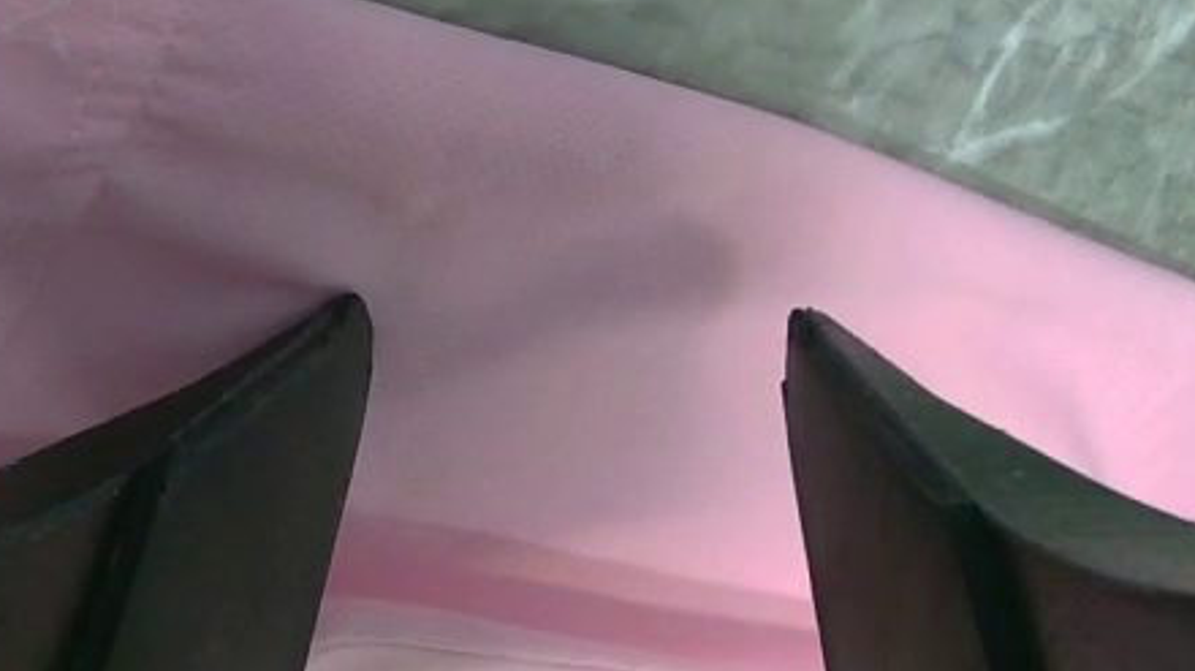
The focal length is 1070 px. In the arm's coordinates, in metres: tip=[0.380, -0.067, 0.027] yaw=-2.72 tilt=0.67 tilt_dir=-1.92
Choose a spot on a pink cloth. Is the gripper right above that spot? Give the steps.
Pink cloth: at (158, 142)
Going straight down, the gripper lands at: (512, 270)
Error right in the picture ≈ -0.047 m
Error up in the picture ≈ 0.030 m
Picture right, in the arm's axes = (cos(yaw), sin(yaw)) = (cos(-2.72), sin(-2.72)) = (-0.912, -0.409)
Picture up, in the arm's axes = (-sin(yaw), cos(yaw)) = (0.409, -0.912)
Move = error right × picture right + error up × picture up = -0.047 × (-0.912, -0.409) + 0.030 × (0.409, -0.912) = (0.055, -0.008) m
Goal = tip + move = (0.380, -0.067) + (0.055, -0.008) = (0.435, -0.075) m
Length of the move = √(0.055² + (-0.008)²) = 0.056 m
Lined up (within 0.02 m)? 0.056 ≥ 0.02, so no
